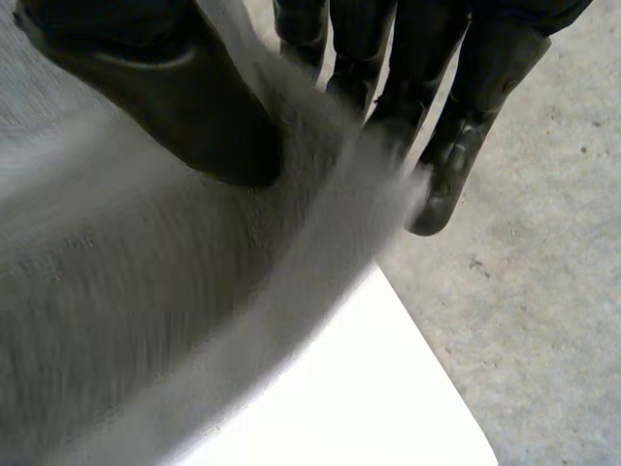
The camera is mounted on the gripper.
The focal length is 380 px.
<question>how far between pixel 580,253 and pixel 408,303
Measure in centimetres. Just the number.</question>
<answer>19.9</answer>
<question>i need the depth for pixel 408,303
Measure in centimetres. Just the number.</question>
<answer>49.9</answer>
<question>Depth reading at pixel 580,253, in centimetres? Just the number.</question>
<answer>41.2</answer>
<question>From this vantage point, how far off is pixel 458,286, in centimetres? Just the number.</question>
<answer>47.0</answer>
